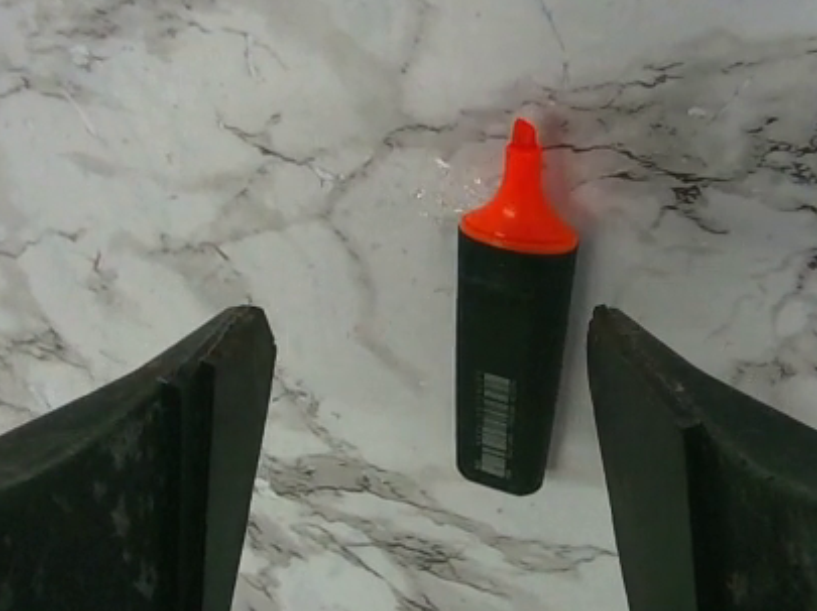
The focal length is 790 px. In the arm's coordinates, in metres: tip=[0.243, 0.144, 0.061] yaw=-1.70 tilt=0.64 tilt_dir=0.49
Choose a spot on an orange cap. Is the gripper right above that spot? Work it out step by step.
Orange cap: pixel (519, 222)
Going straight down, the gripper lands at: (488, 263)
Offset right in the image ~ 0.007 m
Offset up in the image ~ 0.010 m
Image right, in the arm's axes = (cos(yaw), sin(yaw)) = (cos(-1.70), sin(-1.70)) = (-0.129, -0.992)
Image up, in the arm's axes = (-sin(yaw), cos(yaw)) = (0.992, -0.129)
Move = offset right * image right + offset up * image up = 0.007 * (-0.129, -0.992) + 0.010 * (0.992, -0.129) = (0.009, -0.008) m
New position = tip + move = (0.243, 0.144) + (0.009, -0.008) = (0.252, 0.136) m
Distance to move = sqrt(0.009**2 + (-0.008)**2) = 0.012 m
Lined up (within 0.02 m)? 0.012 < 0.02, so yes
